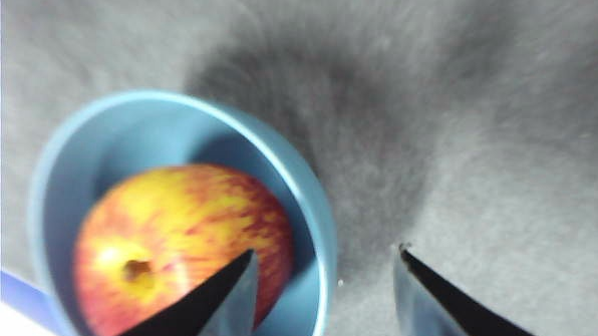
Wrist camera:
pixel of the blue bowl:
(312, 198)
